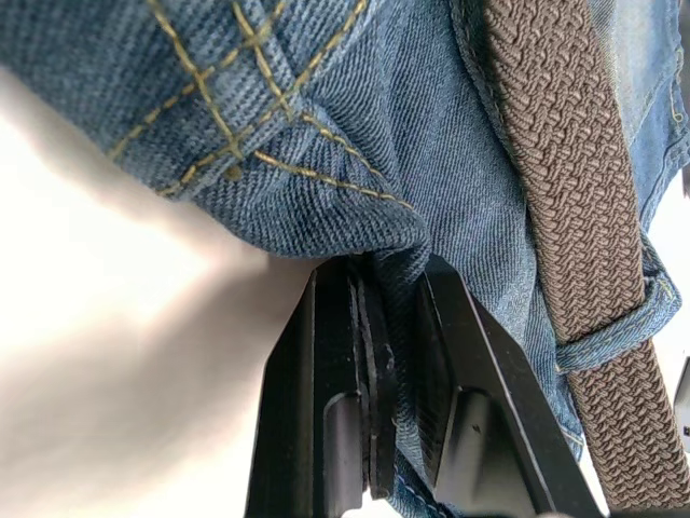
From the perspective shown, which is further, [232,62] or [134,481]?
[134,481]

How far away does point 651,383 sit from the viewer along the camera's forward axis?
14.3cm

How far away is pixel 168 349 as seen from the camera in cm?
8.0

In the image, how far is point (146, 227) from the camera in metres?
0.07

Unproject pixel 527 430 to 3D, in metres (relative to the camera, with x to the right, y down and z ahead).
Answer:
(0.024, 0.024, 0.056)

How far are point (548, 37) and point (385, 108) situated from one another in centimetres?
4.5

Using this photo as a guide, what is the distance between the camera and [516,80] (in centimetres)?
9.4

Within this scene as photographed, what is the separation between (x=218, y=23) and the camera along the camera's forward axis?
53 mm

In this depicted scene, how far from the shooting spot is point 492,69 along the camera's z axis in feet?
0.30

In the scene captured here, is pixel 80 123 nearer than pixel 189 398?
Yes

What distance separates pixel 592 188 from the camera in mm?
112

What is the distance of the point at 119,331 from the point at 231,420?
0.106 ft

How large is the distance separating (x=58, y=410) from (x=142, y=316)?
0.02 m

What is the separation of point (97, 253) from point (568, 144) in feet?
0.35

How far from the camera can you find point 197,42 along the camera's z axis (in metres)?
0.05

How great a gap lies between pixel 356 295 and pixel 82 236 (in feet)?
0.15

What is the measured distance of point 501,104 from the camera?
3.85 inches

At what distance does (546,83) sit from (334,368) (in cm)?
8.1

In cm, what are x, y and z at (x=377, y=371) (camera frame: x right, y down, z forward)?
(0.5, 1.8, 6.4)

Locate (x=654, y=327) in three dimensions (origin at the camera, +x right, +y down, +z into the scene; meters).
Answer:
(0.100, 0.024, 0.134)

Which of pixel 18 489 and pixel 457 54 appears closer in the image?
pixel 18 489
